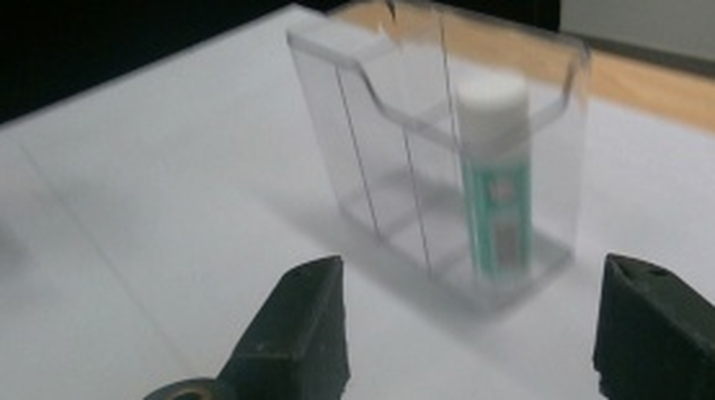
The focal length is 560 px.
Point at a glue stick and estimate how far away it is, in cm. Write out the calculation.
Location: (494, 94)
Opposite edges: (490, 73), (499, 277)
Span in the image = sqrt((499 - 490)^2 + (277 - 73)^2) = 204 px
True span ≈ 8.9 cm
Depth = focal length * true span / span in the image = 560 * 8.9 / 204 = 24.4 cm
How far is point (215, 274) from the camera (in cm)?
29.6
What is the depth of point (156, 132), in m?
0.42
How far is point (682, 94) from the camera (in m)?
0.41
